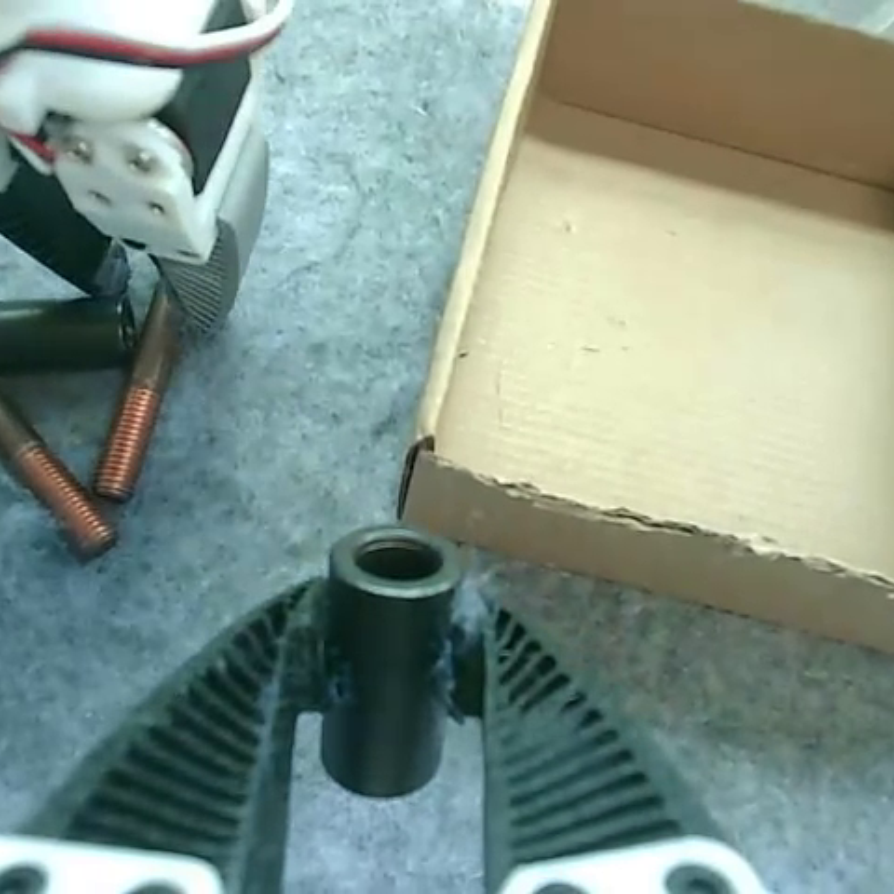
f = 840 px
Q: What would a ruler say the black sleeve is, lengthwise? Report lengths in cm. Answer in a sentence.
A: Measured end to end, the black sleeve is approximately 3.9 cm.
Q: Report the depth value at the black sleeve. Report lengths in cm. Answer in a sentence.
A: The camera depth at the black sleeve is 11.3 cm.
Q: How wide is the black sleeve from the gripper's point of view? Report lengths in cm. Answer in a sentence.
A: The black sleeve has a width of 1.7 cm.
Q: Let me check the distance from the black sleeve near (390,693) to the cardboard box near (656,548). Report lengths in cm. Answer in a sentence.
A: The estimated distance from the cardboard box to the black sleeve is 8.2 cm.
